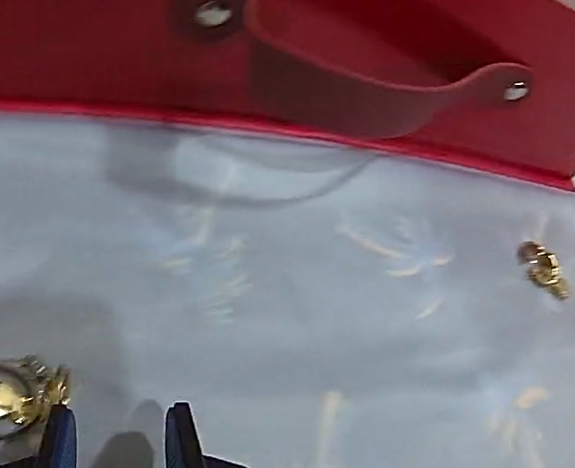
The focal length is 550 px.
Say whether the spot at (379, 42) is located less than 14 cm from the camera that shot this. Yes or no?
No.
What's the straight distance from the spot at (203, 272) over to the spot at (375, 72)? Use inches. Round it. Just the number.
4
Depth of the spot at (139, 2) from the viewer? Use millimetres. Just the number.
149
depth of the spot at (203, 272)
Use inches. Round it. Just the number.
6
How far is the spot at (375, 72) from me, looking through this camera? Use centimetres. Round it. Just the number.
19
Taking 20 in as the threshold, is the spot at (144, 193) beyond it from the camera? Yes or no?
No.
